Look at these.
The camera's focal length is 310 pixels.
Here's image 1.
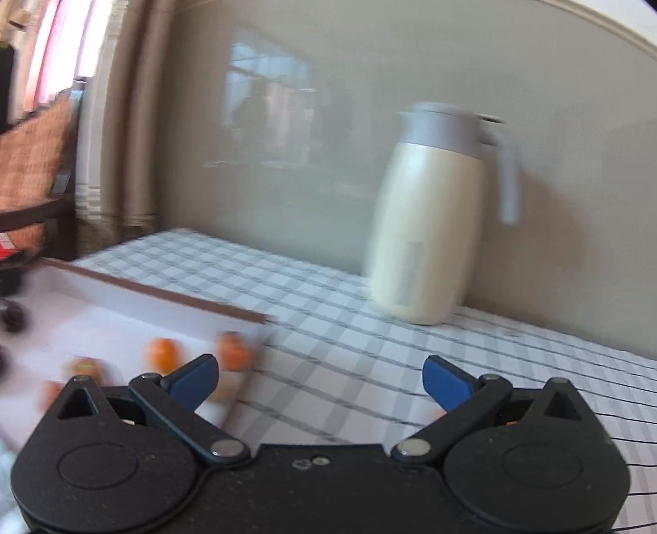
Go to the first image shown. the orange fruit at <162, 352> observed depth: 0.229 m
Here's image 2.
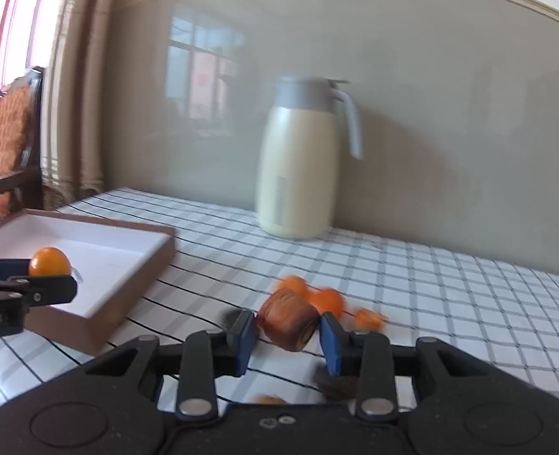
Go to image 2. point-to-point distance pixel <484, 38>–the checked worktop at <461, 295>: 0.485 m
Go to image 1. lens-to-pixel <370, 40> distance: 0.425 m
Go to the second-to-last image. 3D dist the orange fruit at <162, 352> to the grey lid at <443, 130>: 0.364 m
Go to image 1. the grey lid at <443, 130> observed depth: 0.323 m
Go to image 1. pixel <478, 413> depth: 0.067 m
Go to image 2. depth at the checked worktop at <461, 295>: 0.384 m
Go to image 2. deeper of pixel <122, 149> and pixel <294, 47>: pixel <122, 149>
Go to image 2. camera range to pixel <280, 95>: 0.486 m
